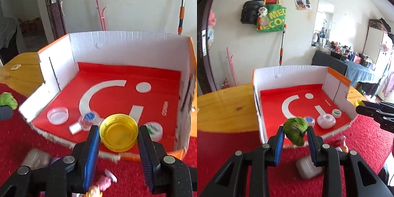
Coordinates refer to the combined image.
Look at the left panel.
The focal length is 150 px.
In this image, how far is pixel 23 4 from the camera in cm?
382.8

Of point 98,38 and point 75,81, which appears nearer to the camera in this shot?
point 98,38

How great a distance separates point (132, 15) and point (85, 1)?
1.583 feet

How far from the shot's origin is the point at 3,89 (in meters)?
0.435

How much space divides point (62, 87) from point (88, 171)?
310mm

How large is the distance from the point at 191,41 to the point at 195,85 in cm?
10.4

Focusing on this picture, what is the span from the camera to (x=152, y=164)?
0.235 ft

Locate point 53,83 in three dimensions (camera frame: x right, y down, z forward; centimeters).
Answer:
(-10.4, -3.3, 34.2)

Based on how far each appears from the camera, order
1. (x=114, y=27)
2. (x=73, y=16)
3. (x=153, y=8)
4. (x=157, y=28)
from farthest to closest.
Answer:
(x=73, y=16) > (x=114, y=27) > (x=157, y=28) > (x=153, y=8)

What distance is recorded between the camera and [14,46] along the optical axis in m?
1.966

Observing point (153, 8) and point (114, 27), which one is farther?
point (114, 27)

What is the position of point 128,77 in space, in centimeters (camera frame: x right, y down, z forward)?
(7.0, -4.8, 34.8)

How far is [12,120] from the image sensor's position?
1.038 ft

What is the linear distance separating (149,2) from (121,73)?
1050mm

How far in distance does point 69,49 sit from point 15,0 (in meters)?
5.276

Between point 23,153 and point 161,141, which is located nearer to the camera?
point 161,141

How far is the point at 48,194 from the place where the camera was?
0.175 ft

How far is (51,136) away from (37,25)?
452.5cm

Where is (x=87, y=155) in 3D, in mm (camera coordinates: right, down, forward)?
(-7, 32, 82)

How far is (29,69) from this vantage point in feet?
1.682

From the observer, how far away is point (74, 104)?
1.037 feet

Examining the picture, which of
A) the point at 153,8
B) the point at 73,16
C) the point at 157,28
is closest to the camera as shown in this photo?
the point at 153,8

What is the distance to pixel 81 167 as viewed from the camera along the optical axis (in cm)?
7.4
